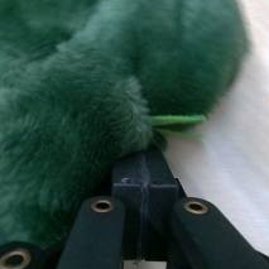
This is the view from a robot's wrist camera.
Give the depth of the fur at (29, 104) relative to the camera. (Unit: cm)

7.2 cm.

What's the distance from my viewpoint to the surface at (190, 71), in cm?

9.2 cm.

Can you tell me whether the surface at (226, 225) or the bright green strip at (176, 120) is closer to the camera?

The surface at (226, 225).

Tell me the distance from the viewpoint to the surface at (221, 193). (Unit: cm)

11.8 cm.

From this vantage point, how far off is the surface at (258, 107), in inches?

5.4 in.

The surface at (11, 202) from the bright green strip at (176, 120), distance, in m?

0.057 m.

